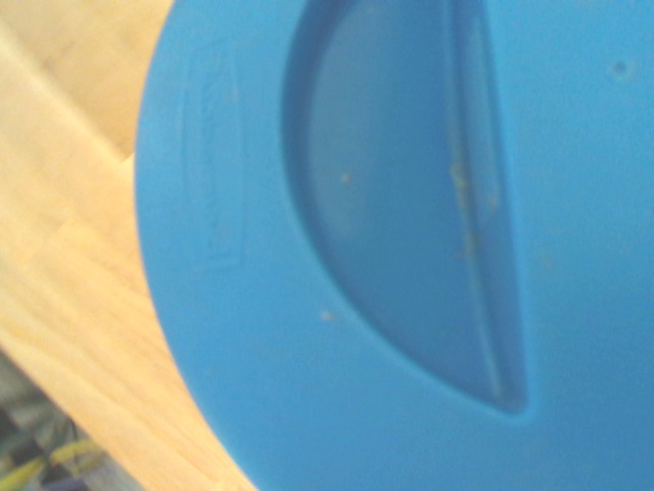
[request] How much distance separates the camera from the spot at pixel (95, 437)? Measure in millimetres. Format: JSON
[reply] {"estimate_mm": 427}
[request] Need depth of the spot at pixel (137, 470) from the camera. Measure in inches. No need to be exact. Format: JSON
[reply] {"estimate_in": 17}
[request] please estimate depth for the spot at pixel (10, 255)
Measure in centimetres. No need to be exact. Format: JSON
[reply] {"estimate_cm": 43}
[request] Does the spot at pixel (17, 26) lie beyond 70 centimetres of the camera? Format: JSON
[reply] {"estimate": false}
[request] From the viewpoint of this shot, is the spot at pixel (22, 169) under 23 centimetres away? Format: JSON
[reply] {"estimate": false}
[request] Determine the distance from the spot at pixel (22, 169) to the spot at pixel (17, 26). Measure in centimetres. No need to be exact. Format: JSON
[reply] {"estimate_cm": 10}
